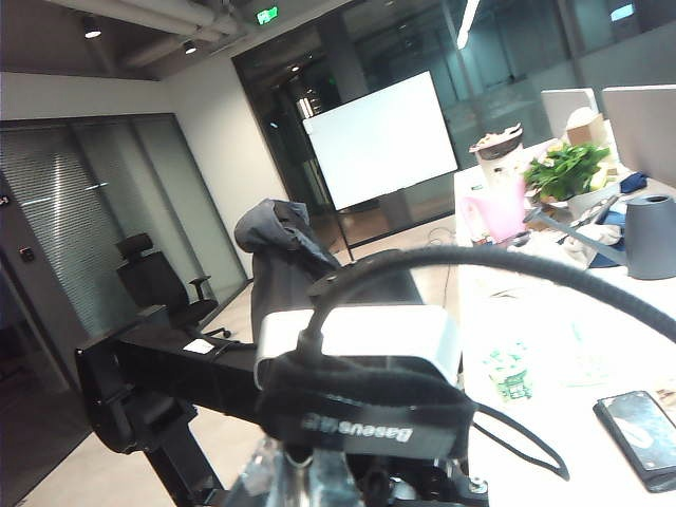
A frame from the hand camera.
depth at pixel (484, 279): 1445 millimeters
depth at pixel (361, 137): 4411 millimeters
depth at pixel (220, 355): 364 millimeters
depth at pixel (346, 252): 5287 millimeters
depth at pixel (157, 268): 4213 millimeters
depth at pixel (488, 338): 1106 millimeters
